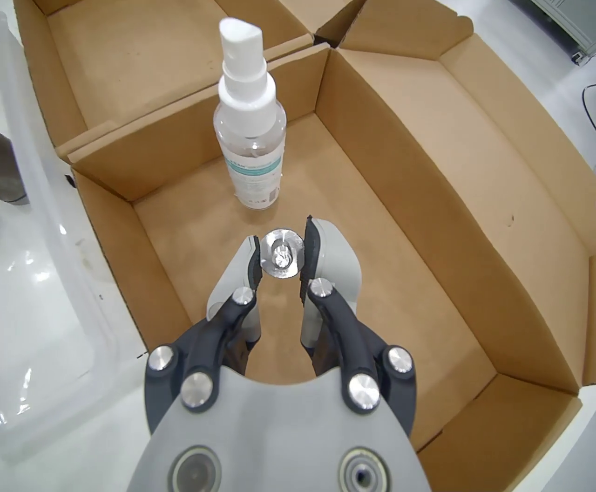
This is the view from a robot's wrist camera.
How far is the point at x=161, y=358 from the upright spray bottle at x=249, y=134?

101 mm

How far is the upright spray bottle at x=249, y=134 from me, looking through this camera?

111 mm

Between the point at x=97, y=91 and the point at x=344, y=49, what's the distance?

256 mm

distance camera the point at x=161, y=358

68 mm

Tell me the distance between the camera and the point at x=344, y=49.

175 mm

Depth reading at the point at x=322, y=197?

213 mm

